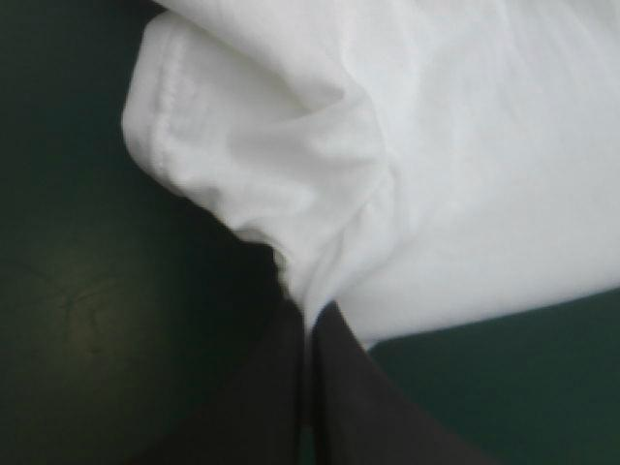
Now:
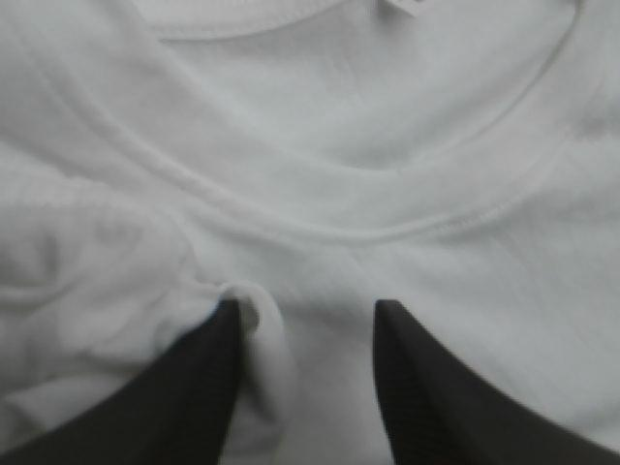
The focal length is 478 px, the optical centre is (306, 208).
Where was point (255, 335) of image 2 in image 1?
moved
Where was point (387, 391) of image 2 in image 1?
on the gripper
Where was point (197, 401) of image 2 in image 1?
on the gripper
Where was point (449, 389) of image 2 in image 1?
on the gripper
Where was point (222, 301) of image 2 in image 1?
on the gripper
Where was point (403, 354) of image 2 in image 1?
on the gripper
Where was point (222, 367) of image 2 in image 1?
on the gripper
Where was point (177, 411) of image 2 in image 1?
on the gripper
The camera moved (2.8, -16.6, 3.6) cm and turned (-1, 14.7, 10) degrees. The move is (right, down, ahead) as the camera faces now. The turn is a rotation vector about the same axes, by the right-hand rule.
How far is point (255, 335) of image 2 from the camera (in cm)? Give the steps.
Same point in image 1: it moved, so can't triangulate
Depth ≈ 11.7 cm
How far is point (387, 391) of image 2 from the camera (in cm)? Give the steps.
Same point in image 1: it moves with the camera, so can't triangulate
Depth ≈ 10.6 cm
